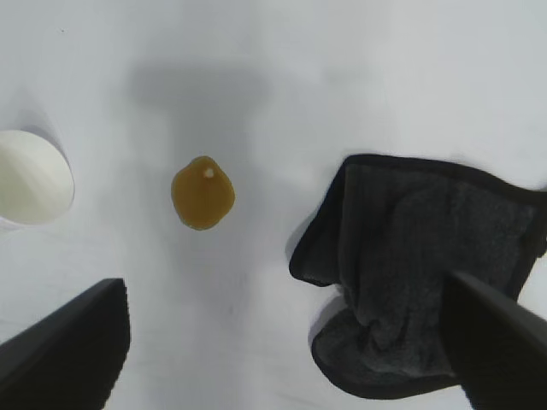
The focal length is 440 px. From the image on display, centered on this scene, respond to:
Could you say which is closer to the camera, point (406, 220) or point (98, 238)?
point (406, 220)

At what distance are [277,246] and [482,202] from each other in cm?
11.6

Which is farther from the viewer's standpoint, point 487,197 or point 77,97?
point 77,97

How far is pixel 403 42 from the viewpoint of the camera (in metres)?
0.249

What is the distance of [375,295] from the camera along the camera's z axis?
8.06 inches

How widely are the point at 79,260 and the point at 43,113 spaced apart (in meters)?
0.111

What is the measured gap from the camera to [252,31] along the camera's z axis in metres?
0.277

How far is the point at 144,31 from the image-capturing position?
0.987 feet

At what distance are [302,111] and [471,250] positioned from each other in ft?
0.398

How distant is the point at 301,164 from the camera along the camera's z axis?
26.4 cm

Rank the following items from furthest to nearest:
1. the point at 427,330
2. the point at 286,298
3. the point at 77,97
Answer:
the point at 77,97 → the point at 286,298 → the point at 427,330

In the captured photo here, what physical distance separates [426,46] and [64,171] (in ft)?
0.832

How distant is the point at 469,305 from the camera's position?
0.097 m

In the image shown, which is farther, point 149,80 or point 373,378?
point 149,80

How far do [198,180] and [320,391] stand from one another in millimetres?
146

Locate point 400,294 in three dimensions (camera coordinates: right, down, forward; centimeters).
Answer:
(5.7, 4.6, 20.3)

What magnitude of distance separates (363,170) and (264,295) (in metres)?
0.096

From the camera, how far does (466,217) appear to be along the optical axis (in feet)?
0.748

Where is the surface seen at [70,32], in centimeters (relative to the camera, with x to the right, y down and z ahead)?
(-14.8, -11.8, 32.0)

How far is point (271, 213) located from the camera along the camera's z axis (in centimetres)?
26.9

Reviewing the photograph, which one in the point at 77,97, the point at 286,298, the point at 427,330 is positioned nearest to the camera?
the point at 427,330

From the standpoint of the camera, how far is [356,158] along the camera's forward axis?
0.821 feet

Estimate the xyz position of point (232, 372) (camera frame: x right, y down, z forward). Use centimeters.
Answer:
(-2.7, 10.9, 27.2)
